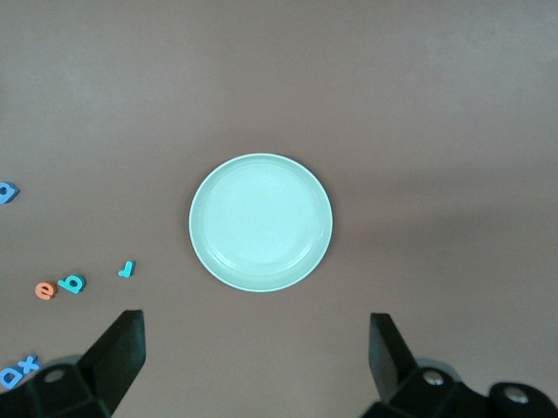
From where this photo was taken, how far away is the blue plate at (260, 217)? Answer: 55.1 cm
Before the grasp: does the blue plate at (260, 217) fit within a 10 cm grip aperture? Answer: no
